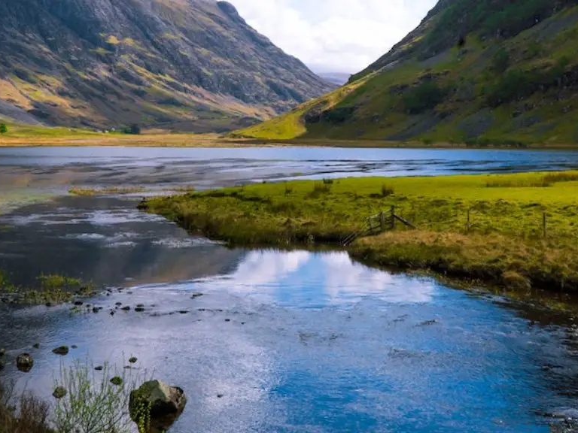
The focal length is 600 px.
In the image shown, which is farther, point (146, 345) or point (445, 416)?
point (146, 345)

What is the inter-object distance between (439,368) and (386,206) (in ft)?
133

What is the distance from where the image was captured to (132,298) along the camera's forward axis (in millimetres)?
38199

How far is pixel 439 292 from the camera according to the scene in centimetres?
4025

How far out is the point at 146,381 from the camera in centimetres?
2422

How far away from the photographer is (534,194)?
223 feet

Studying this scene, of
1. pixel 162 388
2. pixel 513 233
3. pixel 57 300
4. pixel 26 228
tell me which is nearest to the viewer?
pixel 162 388

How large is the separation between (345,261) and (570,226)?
18.9 metres

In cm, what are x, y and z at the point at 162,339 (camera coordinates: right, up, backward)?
(-647, -631, -3039)

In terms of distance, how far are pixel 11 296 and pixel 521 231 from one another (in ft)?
131

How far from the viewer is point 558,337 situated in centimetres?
3060

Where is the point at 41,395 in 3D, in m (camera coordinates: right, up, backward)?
(-9.78, -7.05, -23.22)

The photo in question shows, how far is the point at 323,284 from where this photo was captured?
42.8m

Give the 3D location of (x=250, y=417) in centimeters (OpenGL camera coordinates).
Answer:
(-146, -759, -2243)

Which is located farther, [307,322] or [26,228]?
[26,228]

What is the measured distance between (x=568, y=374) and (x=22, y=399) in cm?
2163

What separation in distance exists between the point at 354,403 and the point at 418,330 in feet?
32.5

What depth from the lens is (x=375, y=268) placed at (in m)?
47.7

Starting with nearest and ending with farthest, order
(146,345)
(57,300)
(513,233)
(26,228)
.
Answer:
(146,345) → (57,300) → (513,233) → (26,228)

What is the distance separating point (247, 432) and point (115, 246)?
36963 mm

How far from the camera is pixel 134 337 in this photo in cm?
3023

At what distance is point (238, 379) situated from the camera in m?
25.7

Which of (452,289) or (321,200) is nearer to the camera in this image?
(452,289)
